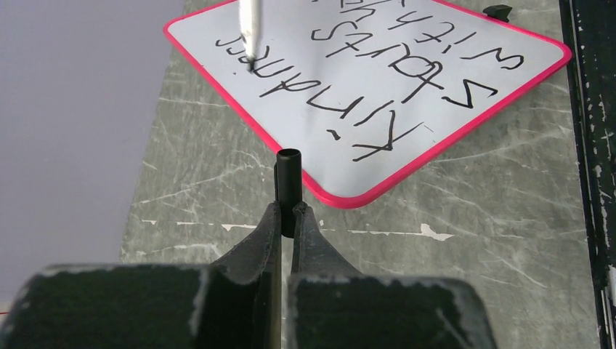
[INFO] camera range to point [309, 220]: 12 cm
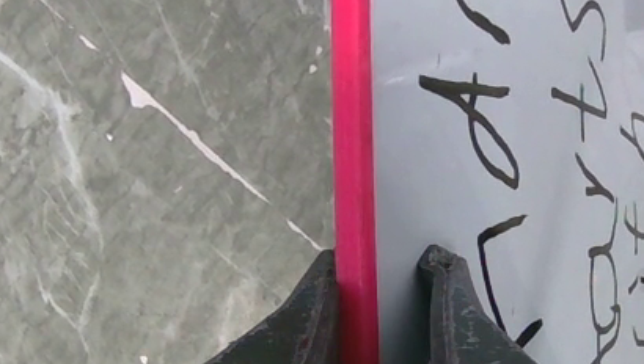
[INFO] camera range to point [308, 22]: 37 cm
